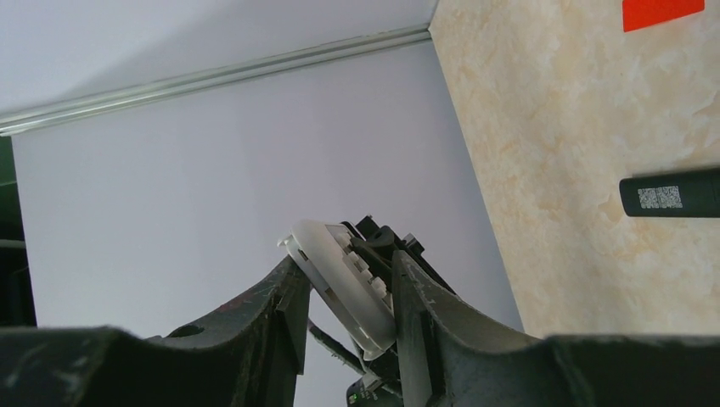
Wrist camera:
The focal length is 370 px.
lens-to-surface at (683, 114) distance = 12 in
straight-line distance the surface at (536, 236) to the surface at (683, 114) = 12 in
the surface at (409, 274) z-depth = 4 in
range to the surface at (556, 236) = 21 in
